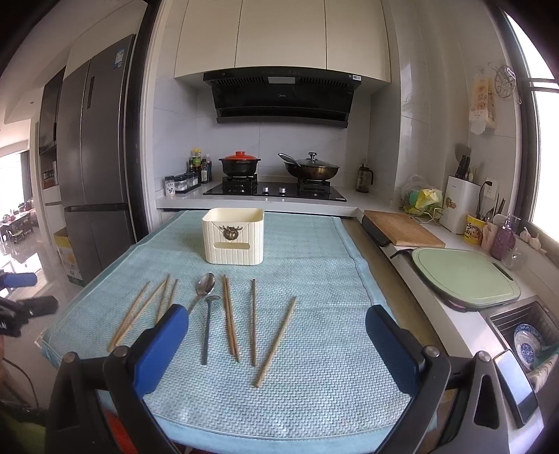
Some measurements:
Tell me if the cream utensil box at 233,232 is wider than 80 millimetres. Yes
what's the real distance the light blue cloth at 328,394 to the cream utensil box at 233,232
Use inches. 16.5 inches
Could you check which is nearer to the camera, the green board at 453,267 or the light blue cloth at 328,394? The light blue cloth
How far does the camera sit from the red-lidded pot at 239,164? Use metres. 1.144 metres
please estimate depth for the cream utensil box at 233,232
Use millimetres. 534 millimetres
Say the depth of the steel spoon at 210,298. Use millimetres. 416 millimetres
